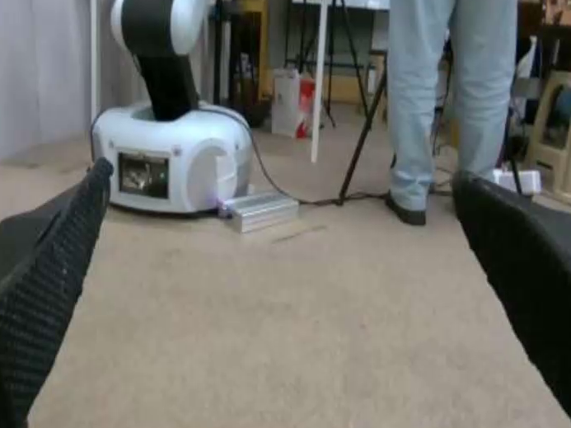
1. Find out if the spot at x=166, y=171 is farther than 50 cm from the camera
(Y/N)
Y
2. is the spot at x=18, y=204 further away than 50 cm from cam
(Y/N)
Y
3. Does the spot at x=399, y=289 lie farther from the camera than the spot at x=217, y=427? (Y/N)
Y
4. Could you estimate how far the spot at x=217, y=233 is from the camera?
about 117.9 cm
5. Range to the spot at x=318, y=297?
about 94.7 cm
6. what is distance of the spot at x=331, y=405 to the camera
about 67.0 cm
